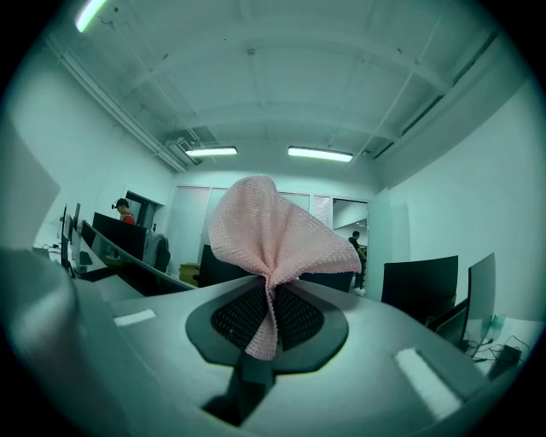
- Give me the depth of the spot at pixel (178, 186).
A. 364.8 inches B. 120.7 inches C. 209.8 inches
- B
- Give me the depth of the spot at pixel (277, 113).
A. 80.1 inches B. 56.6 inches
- A
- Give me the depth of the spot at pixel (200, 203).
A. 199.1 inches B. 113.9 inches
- B
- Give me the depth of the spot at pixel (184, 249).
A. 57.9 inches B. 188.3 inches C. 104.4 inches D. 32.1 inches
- C
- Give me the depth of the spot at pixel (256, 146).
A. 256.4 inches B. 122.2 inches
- B
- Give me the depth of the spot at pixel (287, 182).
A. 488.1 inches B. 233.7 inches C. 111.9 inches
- C
